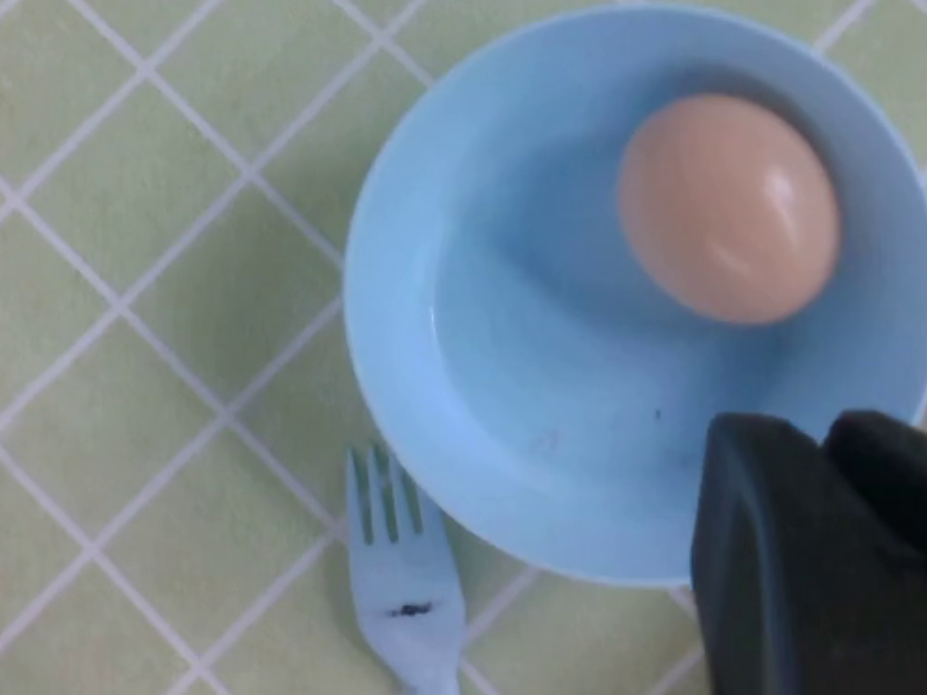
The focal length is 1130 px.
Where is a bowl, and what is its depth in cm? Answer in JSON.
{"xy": [505, 342], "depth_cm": 28.5}
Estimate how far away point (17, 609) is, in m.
0.295
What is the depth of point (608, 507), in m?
0.271
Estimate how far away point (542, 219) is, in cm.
28.6
